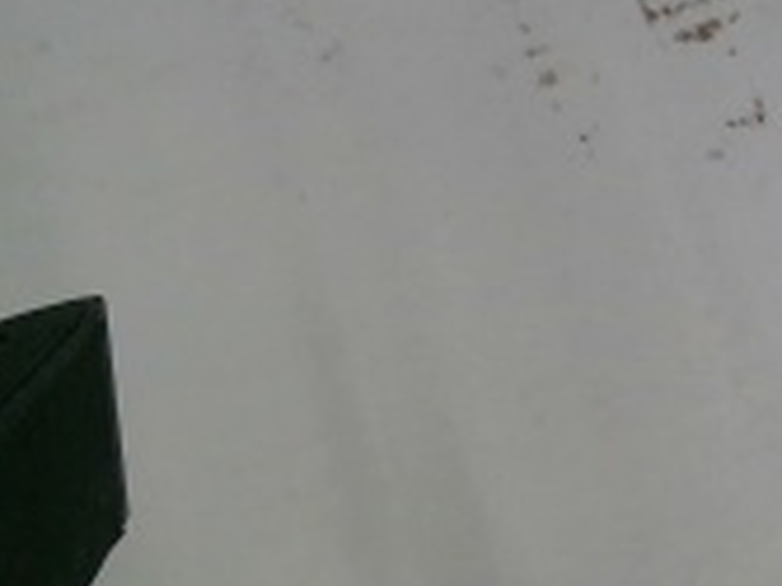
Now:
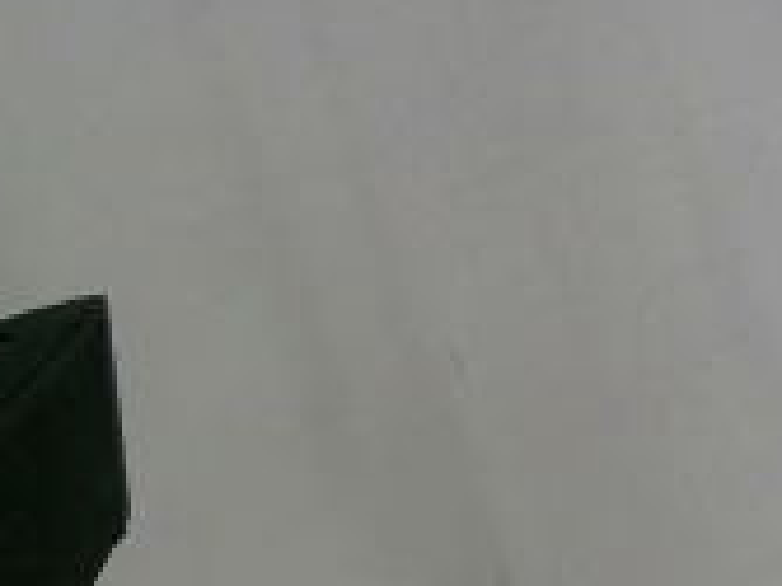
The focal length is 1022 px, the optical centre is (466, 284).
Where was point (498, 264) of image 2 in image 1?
[546, 512]
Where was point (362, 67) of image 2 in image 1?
[419, 305]
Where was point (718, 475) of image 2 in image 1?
out of view
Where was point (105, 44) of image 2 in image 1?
[172, 274]
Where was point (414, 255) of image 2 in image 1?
[461, 499]
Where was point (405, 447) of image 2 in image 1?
out of view
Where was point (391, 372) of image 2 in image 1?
out of view
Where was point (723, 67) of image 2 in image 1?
out of view
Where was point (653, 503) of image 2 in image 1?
out of view
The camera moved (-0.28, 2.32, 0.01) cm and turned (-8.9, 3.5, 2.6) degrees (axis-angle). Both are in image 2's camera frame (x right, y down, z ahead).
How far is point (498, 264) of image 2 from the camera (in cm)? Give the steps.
Same point in image 1: (546, 512)
Lens distortion: small
With the camera's turn undone = (546, 512) rotated by (8.9, -3.5, -2.6) degrees = (489, 347)
Shift in y = 347 - 264 = 83 px
Pixels from centre = 347 - 284 = 63 px
Depth = (focal length × move down - pixels from centre × move ahead) / shift = (1022 × 2.32 - 63 × 0.01) / 83 = (2371.04 - 0.63) / 83 = 2370.41 / 83 = 28.6 cm
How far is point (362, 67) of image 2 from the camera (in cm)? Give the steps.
Same point in image 1: (419, 305)
Lens distortion: small
With the camera's turn undone = (419, 305) rotated by (8.9, -3.5, -2.6) degrees = (353, 149)
Shift in y = 149 - 67 = 82 px
Pixels from centre = 149 - 284 = -135 px
Depth = (focal length × move down - pixels from centre × move ahead) / shift = (1022 × 2.32 - (-135) × 0.01) / 82 = (2371.04 - (-1.35)) / 82 = 2372.39 / 82 = 28.9 cm
